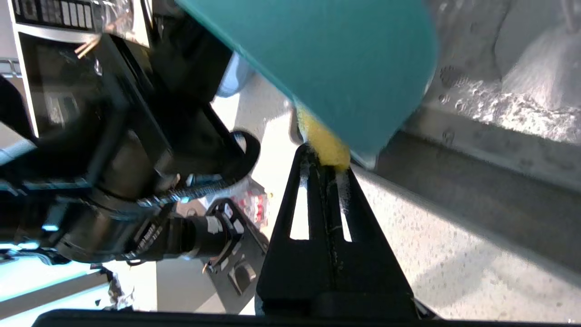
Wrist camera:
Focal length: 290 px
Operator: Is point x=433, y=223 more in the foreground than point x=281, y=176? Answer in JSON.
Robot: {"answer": true}
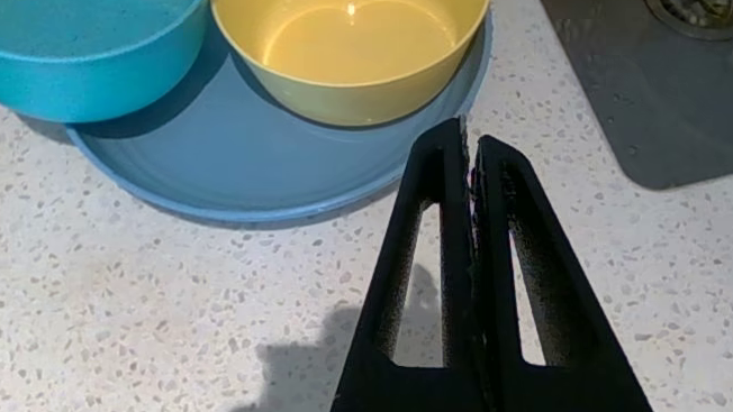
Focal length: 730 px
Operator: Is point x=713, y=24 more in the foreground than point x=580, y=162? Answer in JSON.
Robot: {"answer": false}
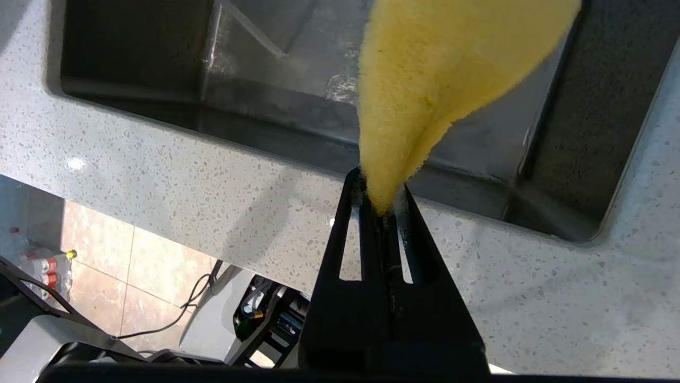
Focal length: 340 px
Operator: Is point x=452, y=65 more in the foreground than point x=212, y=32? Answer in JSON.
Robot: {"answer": true}
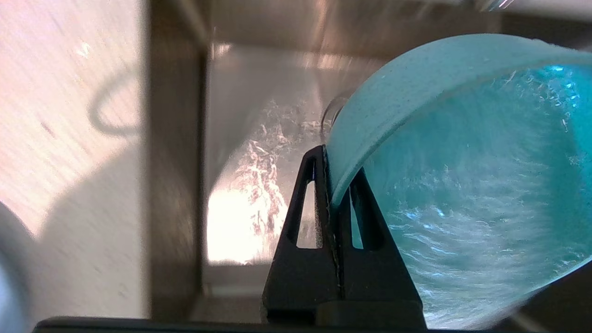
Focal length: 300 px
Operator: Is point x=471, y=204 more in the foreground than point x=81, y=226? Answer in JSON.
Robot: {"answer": true}
